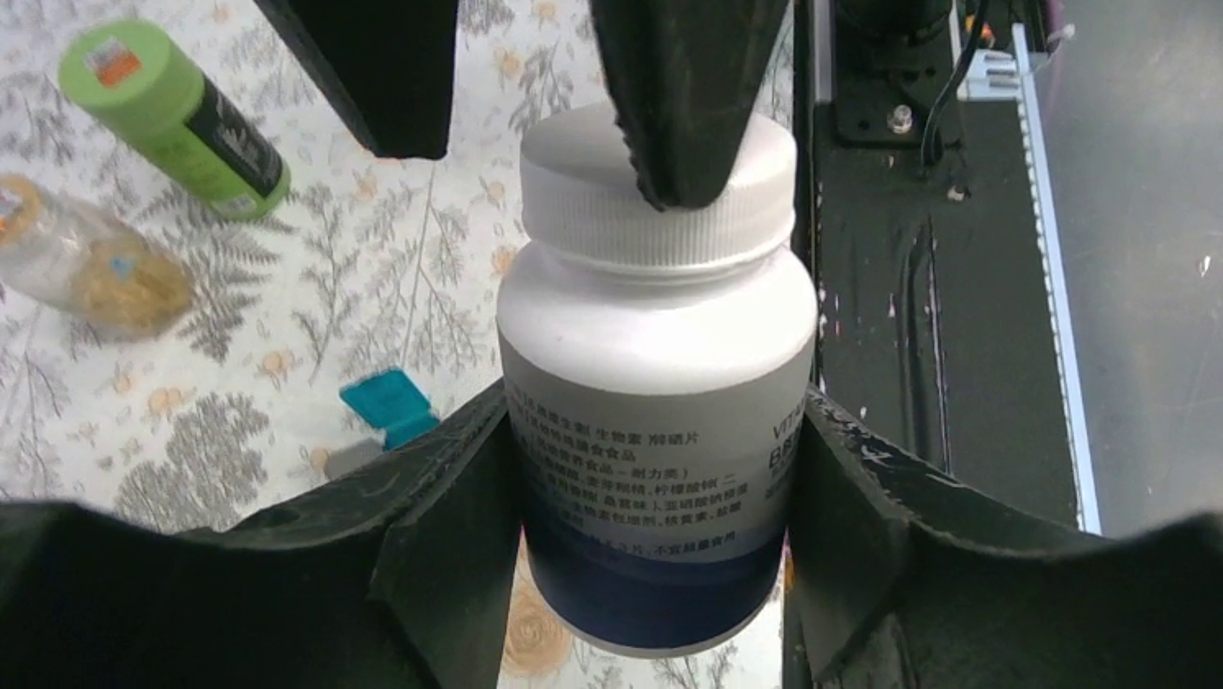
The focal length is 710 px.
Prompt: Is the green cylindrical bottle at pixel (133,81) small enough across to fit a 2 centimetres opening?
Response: no

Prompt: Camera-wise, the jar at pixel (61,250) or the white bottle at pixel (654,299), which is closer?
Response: Going with the white bottle.

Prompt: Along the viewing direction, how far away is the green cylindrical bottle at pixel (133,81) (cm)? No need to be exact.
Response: It's 31 centimetres away.

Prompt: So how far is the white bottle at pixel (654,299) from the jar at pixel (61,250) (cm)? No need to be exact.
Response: Best guess: 35 centimetres.

